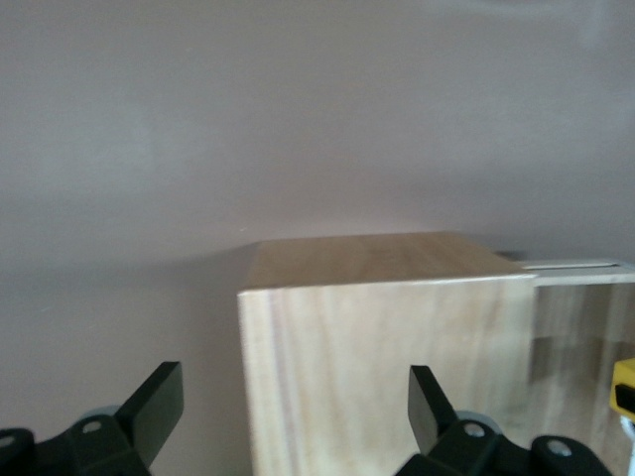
Seen from the camera, pixel (353, 286) lies at a depth of 0.328 m.
Seen from the camera, pixel (354, 56) lies at a depth of 0.486 m.
Seen from the camera, pixel (191, 424) lies at a depth of 0.581 m.
